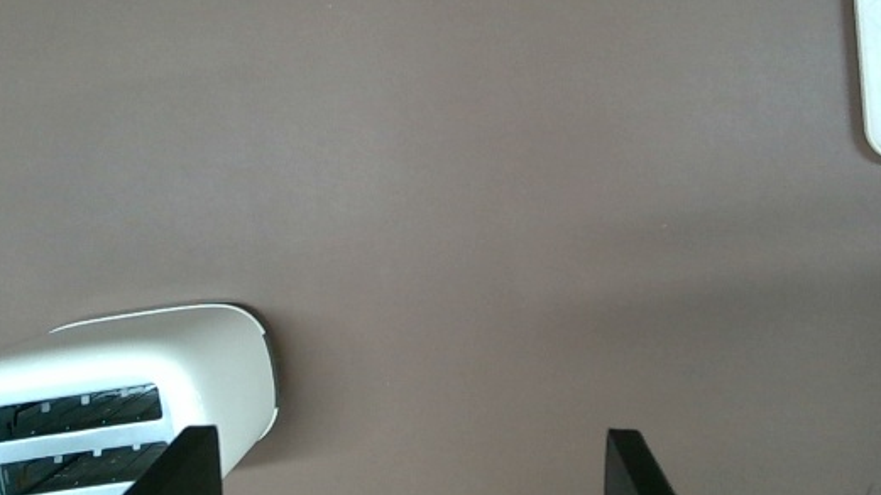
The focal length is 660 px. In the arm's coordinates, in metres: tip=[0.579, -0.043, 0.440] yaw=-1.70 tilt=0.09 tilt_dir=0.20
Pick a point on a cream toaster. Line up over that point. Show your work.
Cream toaster: at (92, 401)
Going straight down, the gripper lands at: (458, 285)
Gap right in the picture ≈ -0.281 m
Gap up in the picture ≈ -0.072 m
Picture right, in the arm's axes = (cos(yaw), sin(yaw)) = (cos(-1.70), sin(-1.70)) = (-0.129, -0.992)
Picture up, in the arm's axes = (-sin(yaw), cos(yaw)) = (0.992, -0.129)
Move = gap right × picture right + gap up × picture up = -0.281 × (-0.129, -0.992) + (-0.072) × (0.992, -0.129) = (-0.035, 0.288) m
Goal = tip + move = (0.579, -0.043) + (-0.035, 0.288) = (0.544, 0.245) m
Distance to move = √((-0.035)² + 0.288²) = 0.290 m
Already lined up (within 0.02 m)? 0.290 ≥ 0.02, so no
